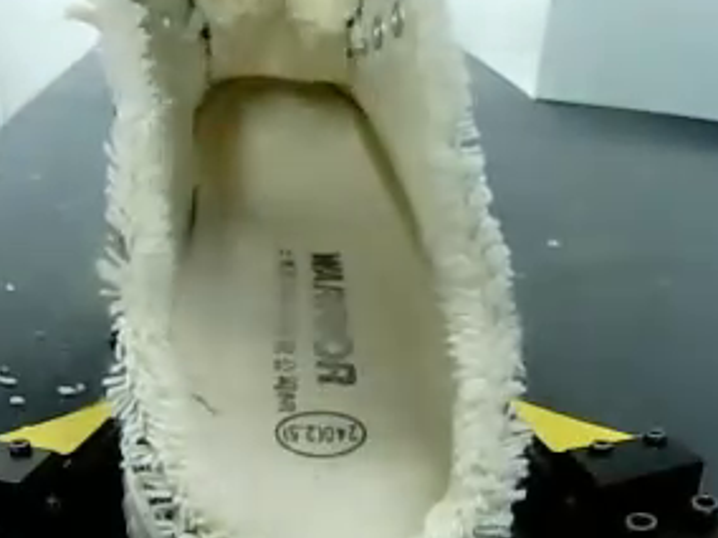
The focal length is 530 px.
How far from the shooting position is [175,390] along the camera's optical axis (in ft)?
0.25

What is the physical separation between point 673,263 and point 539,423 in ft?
0.49

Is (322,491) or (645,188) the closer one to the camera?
(322,491)

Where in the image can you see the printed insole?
(314, 306)

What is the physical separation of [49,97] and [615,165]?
0.38 meters

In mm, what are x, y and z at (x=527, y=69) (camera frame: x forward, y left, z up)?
(383, -133, 153)

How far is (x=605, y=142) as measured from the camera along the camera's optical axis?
1.042 feet

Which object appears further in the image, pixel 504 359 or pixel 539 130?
pixel 539 130

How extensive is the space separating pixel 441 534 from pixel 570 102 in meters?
0.39

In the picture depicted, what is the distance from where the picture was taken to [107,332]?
0.15m

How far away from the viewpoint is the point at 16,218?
0.19 metres

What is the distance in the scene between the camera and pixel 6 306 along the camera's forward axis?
0.484 feet

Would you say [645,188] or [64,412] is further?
[645,188]

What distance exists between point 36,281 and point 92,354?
0.152 feet

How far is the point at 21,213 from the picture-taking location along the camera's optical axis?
0.19 m

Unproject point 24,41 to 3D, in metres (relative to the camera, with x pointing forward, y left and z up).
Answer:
(1.258, 0.990, 0.664)

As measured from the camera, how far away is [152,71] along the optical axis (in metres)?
0.10

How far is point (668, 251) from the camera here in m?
0.21
